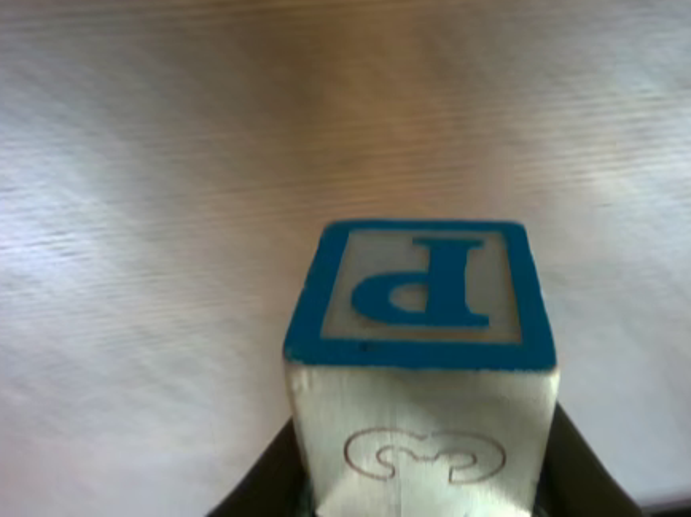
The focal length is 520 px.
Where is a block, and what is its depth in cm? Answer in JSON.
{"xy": [421, 363], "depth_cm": 5.9}
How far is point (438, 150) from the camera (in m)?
0.10
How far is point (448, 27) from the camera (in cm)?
8.5
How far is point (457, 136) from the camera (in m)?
0.10
